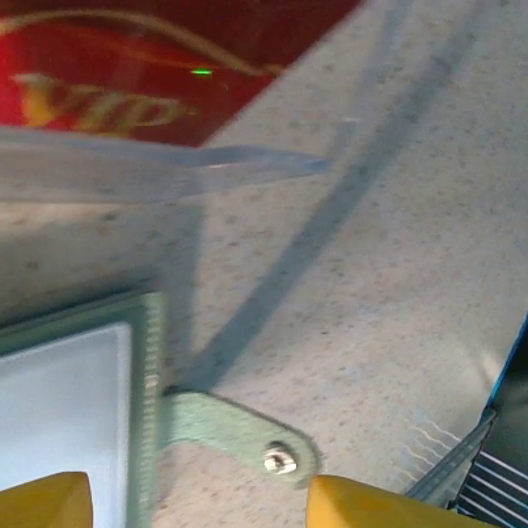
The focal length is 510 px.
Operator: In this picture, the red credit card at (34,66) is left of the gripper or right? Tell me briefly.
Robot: For the red credit card at (34,66), it's left.
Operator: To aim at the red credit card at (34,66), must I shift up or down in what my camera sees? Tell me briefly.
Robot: Should be up.
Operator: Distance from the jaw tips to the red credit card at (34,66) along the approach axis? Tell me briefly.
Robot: Something like 6 mm.
